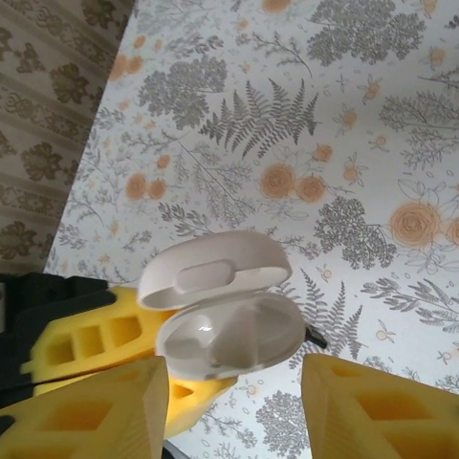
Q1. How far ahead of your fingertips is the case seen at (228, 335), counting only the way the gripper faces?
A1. 1.3 centimeters forward.

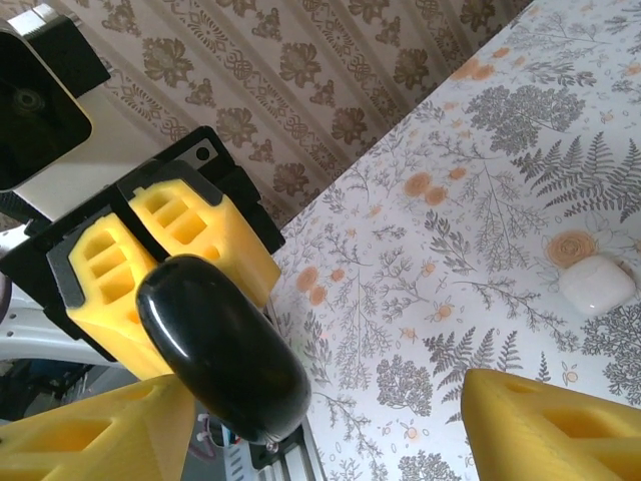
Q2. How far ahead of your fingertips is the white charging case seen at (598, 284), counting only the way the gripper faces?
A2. 19.2 centimeters forward.

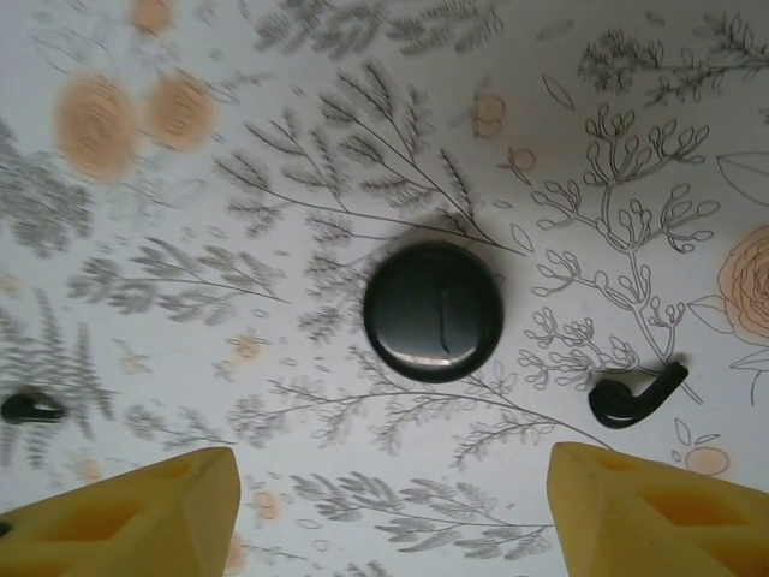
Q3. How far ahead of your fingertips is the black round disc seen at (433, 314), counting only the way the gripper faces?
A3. 6.7 centimeters forward.

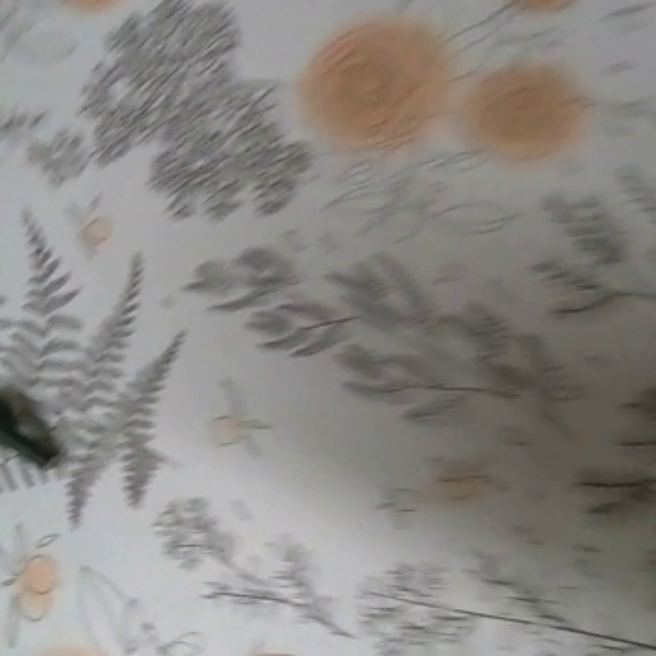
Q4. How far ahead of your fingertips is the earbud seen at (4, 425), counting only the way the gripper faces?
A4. 10.4 centimeters forward.

